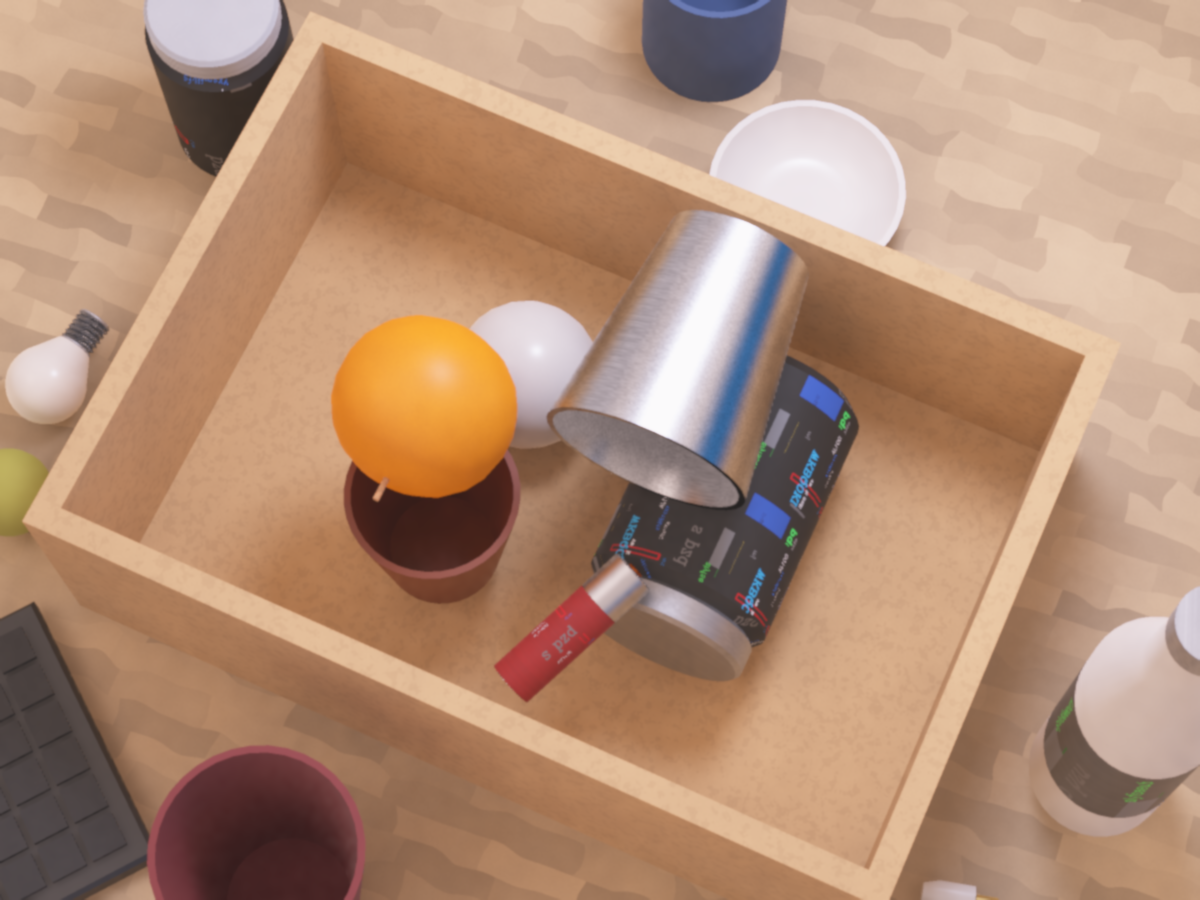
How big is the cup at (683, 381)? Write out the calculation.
Real size ~ 12.4 cm
Edge pixels: (633, 483), (760, 229)
Size in pixels = sqrt((760 - 633)**2 + (483 - 229)**2) = 284 px
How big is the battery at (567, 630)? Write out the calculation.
Real size ~ 7.2 cm
Edge pixels: (508, 685), (636, 569)
Size in pixels = sqrt((636 - 508)**2 + (685 - 569)**2) = 173 px
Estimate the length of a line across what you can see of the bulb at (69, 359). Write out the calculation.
Real size ~ 5.8 cm
Edge pixels: (18, 412), (105, 324)
Size in pixels = sqrt((105 - 18)**2 + (412 - 324)**2) = 124 px
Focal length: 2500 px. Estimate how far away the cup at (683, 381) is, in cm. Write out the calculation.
Distance = focal length * real size / size in pixels = 2500 * 12.4 / 284 = 109.2 cm
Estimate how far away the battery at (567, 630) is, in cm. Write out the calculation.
Distance = focal length * real size / size in pixels = 2500 * 7.2 / 173 = 104.0 cm
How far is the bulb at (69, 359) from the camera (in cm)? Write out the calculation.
Distance = focal length * real size / size in pixels = 2500 * 5.8 / 124 = 116.9 cm
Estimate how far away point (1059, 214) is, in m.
1.198
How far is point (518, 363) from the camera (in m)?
1.098
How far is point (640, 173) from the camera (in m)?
1.073
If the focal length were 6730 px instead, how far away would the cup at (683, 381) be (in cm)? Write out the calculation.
Distance = focal length * real size / size in pixels = 6730 * 12.4 / 284 = 293.8 cm
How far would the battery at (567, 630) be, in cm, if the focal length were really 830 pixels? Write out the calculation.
Distance = focal length * real size / size in pixels = 830 * 7.2 / 173 = 34.5 cm
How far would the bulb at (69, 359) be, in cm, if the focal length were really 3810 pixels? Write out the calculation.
Distance = focal length * real size / size in pixels = 3810 * 5.8 / 124 = 178.2 cm
